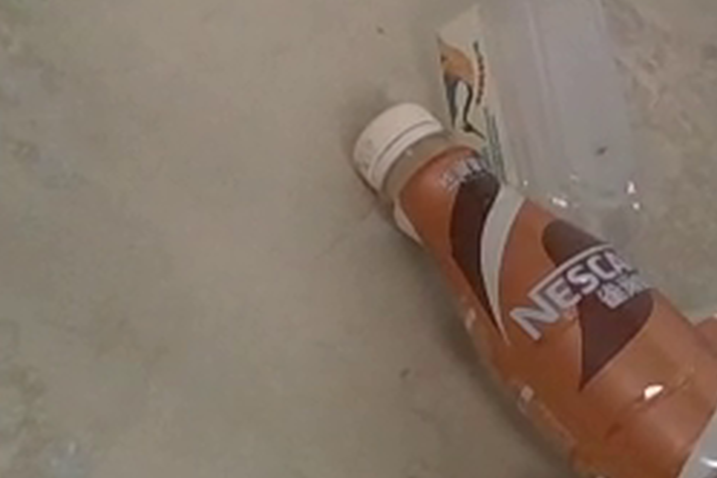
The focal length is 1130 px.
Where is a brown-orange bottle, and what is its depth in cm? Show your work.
Position in the image: (588, 346)
Endpoints: (490, 363), (608, 245)
Apparent size = √((608 - 490)² + (363 - 245)²) = 167 px
Real size ≈ 5.2 cm
Depth = focal length · real size / apparent size = 1130 · 5.2 / 167 = 35.2 cm
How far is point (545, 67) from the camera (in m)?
0.410
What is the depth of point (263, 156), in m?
0.379
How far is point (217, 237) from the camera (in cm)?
35.0
